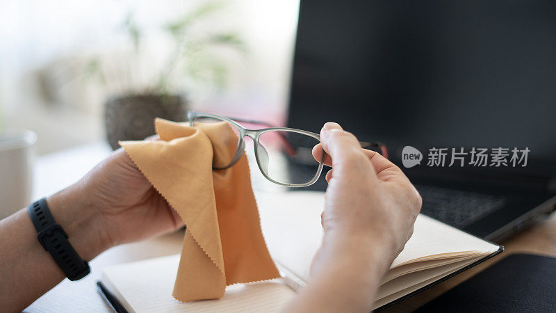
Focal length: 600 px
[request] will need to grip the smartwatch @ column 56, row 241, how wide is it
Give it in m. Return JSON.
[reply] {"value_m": 0.019}
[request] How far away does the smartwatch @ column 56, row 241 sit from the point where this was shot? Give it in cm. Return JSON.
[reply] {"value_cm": 43.1}
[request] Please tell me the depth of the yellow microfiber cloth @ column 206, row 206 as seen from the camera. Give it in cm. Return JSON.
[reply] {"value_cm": 39.4}
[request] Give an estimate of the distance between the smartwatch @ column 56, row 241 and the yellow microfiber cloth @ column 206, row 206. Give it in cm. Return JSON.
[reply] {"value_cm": 12.2}
